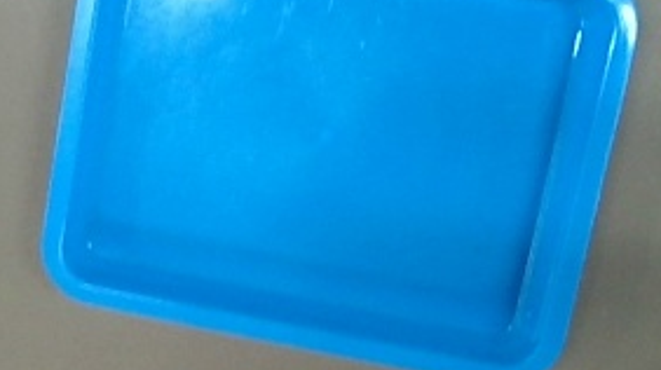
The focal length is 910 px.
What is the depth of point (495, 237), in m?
0.582
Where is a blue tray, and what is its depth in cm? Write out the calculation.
Location: (334, 141)
Edge pixels: (63, 86), (602, 187)
Span in pixels = √((602 - 63)² + (187 - 86)²) = 548 px
Actual span ≈ 33.4 cm
Depth = focal length × actual span / span in pixels = 910 × 33.4 / 548 = 55.5 cm
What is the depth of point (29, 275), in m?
0.612
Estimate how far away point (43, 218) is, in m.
0.607
